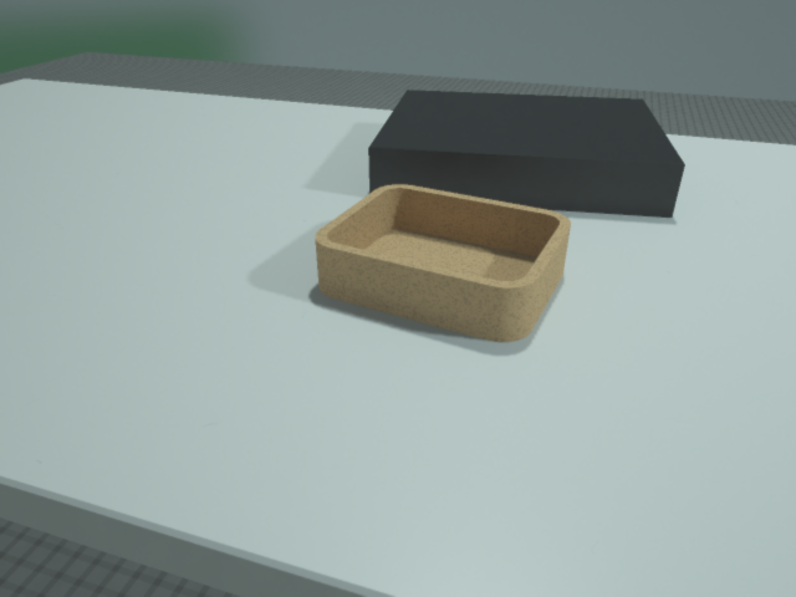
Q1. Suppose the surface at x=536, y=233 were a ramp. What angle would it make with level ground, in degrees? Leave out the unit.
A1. 90

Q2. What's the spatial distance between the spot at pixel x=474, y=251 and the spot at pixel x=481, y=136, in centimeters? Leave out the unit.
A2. 13.9

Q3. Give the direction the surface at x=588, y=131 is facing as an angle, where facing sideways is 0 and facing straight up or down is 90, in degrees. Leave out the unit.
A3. 90

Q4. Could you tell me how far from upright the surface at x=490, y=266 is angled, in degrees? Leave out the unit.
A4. 90

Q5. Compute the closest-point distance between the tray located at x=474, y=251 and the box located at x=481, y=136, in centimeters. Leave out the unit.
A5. 5.3

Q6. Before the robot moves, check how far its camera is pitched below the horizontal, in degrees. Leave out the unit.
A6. 31

